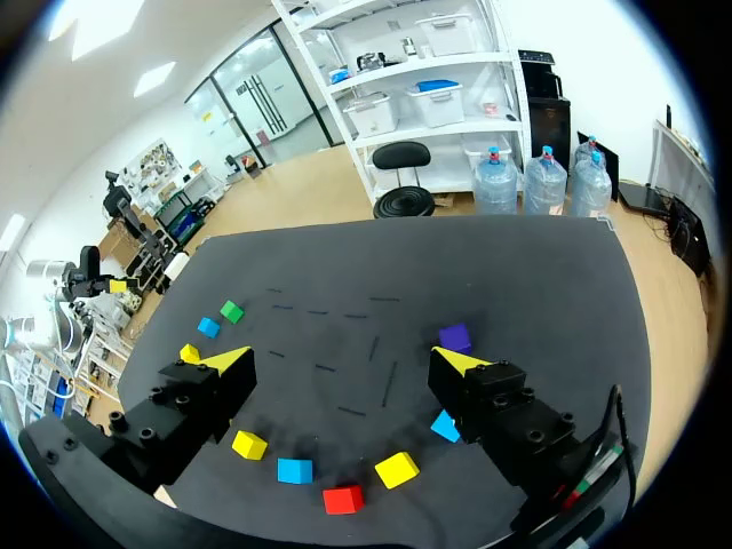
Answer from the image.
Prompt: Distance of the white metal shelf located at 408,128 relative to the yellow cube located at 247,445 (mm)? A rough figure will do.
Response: 1540 mm

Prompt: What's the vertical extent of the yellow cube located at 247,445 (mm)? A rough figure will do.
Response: 29 mm

